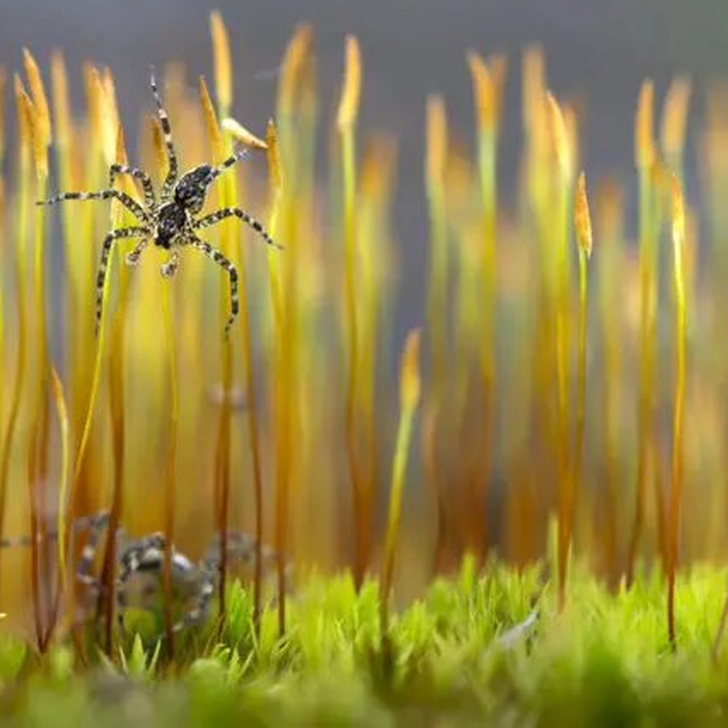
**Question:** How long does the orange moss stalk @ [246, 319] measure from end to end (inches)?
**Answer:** 1.1 inches, roughly.

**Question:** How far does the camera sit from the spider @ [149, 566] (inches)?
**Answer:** 3.7 inches.

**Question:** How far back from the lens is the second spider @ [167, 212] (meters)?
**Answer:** About 0.091 meters from the camera.

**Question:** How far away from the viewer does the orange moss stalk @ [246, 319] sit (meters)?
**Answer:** Estimated at 0.087 meters.

